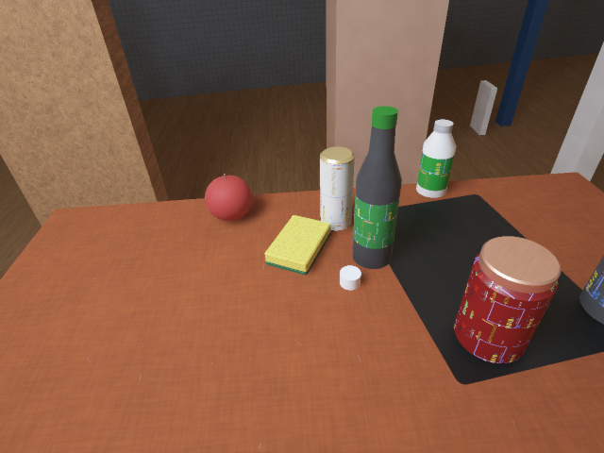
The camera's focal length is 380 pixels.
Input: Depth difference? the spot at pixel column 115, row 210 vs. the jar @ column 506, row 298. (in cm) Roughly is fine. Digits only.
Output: 35
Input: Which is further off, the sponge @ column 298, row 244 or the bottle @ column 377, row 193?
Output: sponge
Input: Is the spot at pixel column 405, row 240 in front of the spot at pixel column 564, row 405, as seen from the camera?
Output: no
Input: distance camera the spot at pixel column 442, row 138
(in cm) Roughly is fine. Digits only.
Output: 65
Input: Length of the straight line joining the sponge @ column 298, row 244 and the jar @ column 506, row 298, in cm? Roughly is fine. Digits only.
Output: 30
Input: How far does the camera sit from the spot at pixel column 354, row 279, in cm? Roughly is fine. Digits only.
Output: 53
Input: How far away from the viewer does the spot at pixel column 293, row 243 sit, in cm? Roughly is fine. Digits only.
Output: 59
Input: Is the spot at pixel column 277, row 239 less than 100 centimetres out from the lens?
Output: yes
